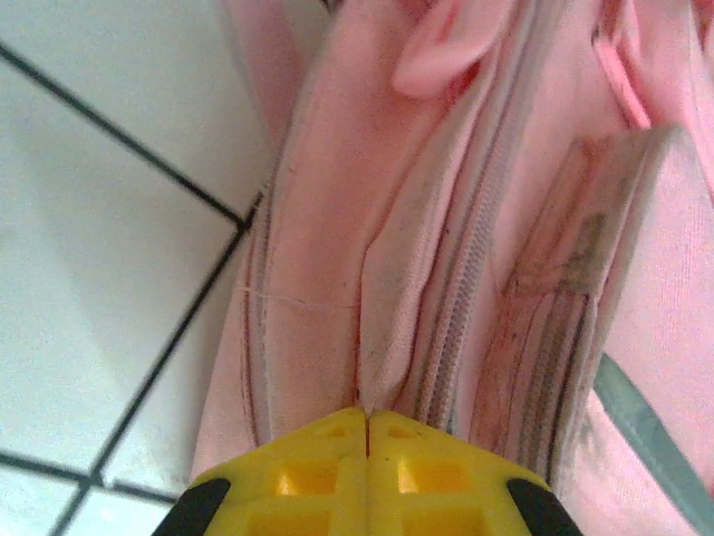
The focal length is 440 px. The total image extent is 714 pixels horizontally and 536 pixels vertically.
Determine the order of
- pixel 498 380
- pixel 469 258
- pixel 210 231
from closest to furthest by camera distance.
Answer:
pixel 469 258
pixel 498 380
pixel 210 231

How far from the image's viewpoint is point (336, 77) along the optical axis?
144 mm

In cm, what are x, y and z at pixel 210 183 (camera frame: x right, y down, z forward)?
(-5.2, -3.1, 15.9)

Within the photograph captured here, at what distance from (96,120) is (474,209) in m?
0.118

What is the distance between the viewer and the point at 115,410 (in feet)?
0.476

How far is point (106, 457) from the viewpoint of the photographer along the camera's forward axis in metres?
0.145

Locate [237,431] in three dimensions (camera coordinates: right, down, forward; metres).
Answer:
(-0.040, 0.055, 0.150)

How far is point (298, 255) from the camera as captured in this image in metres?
0.136

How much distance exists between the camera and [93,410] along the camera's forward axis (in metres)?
0.141

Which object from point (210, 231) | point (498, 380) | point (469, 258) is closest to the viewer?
point (469, 258)

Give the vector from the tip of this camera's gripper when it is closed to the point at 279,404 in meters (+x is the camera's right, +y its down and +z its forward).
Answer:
(-0.024, 0.006, 0.037)

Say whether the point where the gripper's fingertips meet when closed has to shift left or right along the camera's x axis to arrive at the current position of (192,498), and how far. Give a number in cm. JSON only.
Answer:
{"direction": "left", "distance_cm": 2.3}

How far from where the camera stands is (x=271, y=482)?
66mm

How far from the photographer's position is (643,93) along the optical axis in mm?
192

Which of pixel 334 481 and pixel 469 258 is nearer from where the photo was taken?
pixel 334 481

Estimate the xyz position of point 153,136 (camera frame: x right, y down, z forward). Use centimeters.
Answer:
(-6.7, -4.5, 14.7)

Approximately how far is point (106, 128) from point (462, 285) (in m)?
0.119

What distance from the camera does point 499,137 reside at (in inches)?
4.85

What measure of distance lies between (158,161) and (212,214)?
25 millimetres

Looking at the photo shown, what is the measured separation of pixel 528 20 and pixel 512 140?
44mm

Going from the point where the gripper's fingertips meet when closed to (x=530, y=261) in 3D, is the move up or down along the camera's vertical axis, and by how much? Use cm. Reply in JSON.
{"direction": "up", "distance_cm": 3.7}

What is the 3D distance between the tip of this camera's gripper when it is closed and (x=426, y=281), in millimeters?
39

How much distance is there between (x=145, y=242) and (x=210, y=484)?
10.6 cm

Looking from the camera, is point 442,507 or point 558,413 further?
point 558,413

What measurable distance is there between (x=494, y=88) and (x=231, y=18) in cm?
10.0

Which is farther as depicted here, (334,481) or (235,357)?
(235,357)

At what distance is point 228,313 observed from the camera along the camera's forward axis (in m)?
0.152
